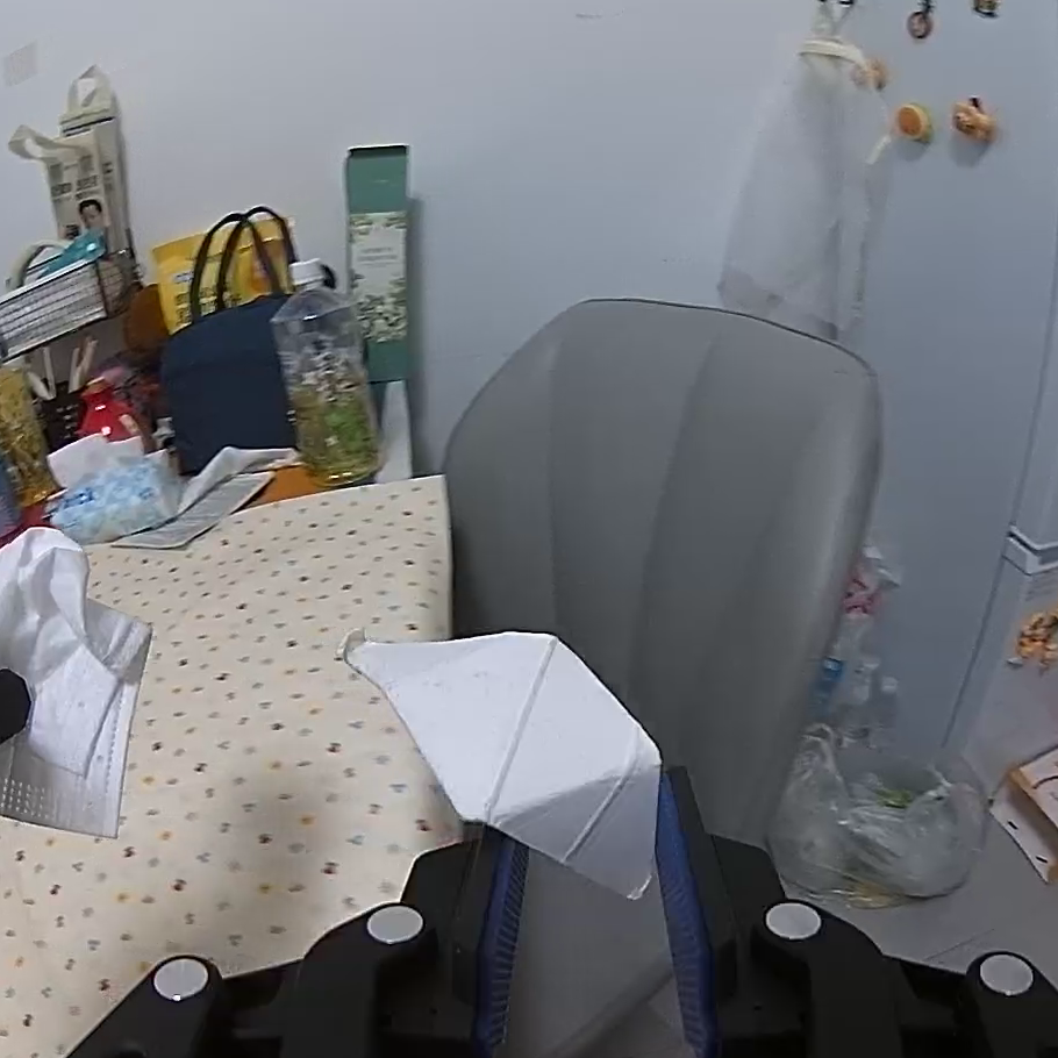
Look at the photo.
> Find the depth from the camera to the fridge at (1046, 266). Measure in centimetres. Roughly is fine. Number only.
65
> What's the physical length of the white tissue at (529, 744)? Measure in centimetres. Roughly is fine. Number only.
6
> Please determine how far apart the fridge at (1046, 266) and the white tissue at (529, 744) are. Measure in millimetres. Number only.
892
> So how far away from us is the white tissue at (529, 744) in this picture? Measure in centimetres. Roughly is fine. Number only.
11
